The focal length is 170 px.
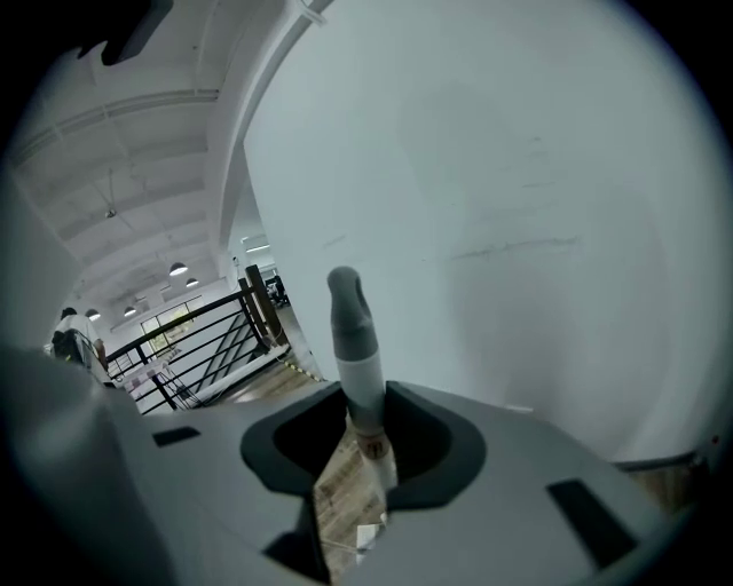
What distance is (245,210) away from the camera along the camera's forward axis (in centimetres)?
250.9

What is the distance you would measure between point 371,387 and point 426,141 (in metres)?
0.49

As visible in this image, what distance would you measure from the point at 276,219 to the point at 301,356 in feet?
5.56

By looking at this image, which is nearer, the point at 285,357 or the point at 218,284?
the point at 285,357

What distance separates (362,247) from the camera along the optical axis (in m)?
0.57

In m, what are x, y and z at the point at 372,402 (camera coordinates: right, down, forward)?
(0.003, 0.064, 0.094)

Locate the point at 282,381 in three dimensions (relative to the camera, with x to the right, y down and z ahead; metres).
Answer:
(-0.895, 0.900, 1.581)

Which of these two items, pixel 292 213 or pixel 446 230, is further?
pixel 292 213

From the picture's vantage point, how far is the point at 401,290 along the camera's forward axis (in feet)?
1.74

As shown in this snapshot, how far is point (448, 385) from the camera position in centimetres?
53.4

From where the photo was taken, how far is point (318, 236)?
2.258 ft

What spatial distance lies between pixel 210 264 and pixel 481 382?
7034 mm

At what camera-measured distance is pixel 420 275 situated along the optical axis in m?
0.47

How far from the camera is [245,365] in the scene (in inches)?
75.86

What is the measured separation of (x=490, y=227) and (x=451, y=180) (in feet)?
0.44

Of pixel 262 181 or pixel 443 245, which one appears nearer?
pixel 443 245

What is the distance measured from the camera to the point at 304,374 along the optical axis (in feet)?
5.31

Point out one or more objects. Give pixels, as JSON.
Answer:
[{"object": "small white scrap", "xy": [368, 535]}]
